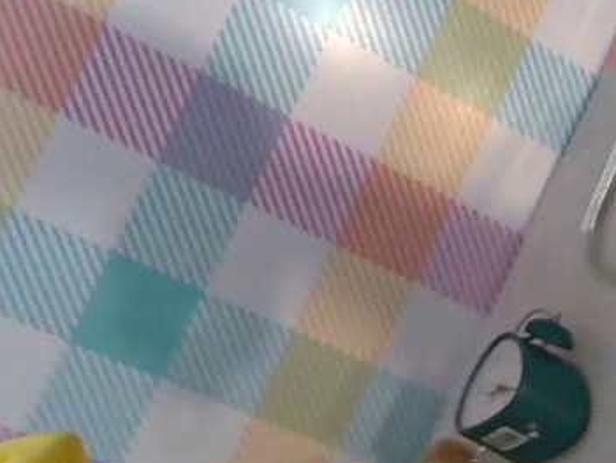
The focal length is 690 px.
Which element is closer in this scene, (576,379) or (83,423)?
(576,379)

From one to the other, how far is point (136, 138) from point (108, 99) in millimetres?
40

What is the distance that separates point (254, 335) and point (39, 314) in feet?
0.609

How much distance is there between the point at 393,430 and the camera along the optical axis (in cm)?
66.8

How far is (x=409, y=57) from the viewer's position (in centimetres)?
64.1

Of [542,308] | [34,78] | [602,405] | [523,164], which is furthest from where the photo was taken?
[523,164]

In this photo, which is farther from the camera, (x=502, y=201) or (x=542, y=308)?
(x=502, y=201)

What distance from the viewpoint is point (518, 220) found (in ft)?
2.177

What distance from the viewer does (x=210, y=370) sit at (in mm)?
648

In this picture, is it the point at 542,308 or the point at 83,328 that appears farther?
the point at 83,328

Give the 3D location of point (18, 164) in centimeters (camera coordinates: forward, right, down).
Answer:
(61.3, -24.4, -5.7)

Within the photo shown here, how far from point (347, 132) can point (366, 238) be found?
3.96 inches

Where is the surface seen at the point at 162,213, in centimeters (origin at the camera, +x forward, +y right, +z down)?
(63.1, -12.7, -1.6)

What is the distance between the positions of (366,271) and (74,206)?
0.266 meters

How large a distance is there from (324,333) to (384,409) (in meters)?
0.095

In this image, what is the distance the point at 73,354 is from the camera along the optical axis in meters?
0.634

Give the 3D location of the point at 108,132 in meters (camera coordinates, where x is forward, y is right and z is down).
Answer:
(0.620, -0.172, -0.086)

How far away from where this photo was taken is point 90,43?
61.1 centimetres

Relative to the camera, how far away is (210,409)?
651 millimetres

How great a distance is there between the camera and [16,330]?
24.68 inches

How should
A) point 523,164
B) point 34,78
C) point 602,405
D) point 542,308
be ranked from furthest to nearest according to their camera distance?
point 523,164, point 34,78, point 542,308, point 602,405

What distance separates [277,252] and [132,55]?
0.705 feet

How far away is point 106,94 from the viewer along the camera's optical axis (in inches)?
24.30
